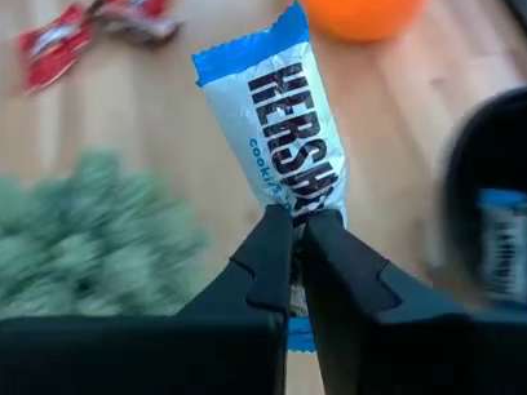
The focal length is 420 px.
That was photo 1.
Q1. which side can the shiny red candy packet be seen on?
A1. left

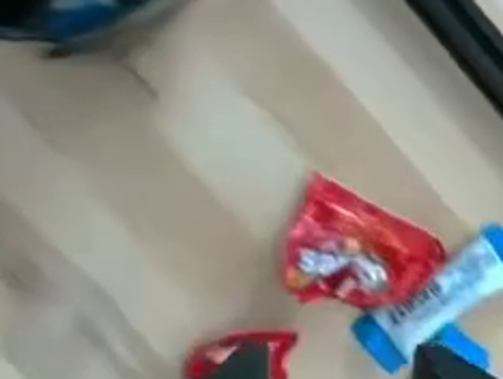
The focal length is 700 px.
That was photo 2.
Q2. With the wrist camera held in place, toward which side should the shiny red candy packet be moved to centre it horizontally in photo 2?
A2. left

